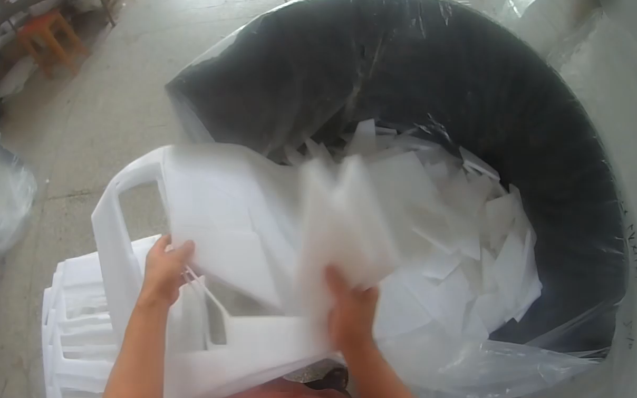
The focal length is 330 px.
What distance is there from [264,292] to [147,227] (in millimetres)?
1198

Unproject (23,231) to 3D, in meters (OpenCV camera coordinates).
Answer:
(-1.676, 0.122, 1.286)

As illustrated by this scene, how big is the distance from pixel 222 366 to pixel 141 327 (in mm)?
130

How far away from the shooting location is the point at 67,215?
1.41 m

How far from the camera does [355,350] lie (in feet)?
1.27

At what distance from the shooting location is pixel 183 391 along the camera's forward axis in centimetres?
39.5

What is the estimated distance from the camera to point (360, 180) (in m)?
0.37

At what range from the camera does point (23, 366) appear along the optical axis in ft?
3.21

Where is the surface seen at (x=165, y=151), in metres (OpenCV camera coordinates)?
(-0.310, -0.106, 0.614)

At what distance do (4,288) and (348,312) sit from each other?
1.94 m

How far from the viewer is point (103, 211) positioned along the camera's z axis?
594 millimetres

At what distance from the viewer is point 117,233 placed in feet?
1.83

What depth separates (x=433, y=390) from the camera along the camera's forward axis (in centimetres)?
62.9

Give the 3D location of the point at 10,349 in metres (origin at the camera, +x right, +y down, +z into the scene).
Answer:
(-1.634, 0.765, 0.993)

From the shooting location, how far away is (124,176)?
1.992 ft

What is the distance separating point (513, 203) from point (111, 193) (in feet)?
3.76
